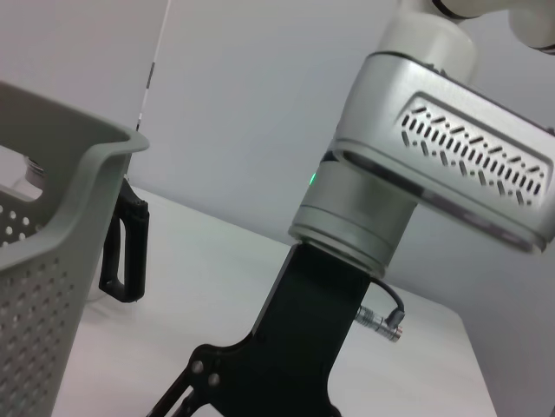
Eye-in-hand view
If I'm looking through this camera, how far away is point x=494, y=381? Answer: 86.2 centimeters
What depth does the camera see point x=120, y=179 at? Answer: 26.1 centimeters
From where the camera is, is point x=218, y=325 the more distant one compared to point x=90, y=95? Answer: no
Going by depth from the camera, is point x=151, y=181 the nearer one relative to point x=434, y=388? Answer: no
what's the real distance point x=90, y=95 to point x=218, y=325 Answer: 42.9 centimeters
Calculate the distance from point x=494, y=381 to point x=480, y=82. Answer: 47.5 centimeters
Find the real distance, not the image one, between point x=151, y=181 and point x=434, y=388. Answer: 55.2 centimeters
